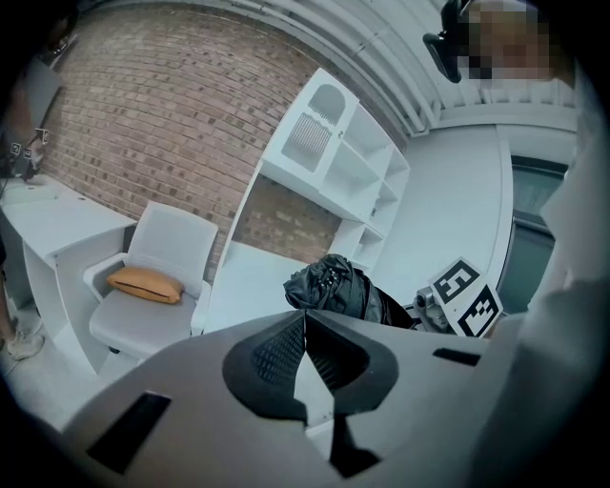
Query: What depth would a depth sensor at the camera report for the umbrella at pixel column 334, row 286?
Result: 13.6 cm
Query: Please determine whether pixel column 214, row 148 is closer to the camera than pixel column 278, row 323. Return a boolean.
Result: false
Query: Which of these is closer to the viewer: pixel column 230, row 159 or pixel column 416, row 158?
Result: pixel column 230, row 159
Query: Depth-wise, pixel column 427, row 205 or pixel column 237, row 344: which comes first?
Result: pixel column 237, row 344
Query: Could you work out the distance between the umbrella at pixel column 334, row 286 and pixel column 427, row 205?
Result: 143.3 cm
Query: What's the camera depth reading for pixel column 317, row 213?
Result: 106.2 cm
